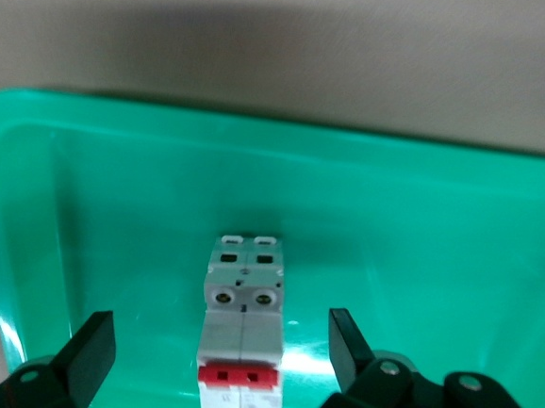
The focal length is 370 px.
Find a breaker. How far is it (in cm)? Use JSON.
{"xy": [239, 353], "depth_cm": 14.5}
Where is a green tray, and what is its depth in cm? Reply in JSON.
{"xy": [104, 198], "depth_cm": 19.4}
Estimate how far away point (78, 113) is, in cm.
14.9
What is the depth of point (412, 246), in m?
0.193
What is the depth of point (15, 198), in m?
0.175
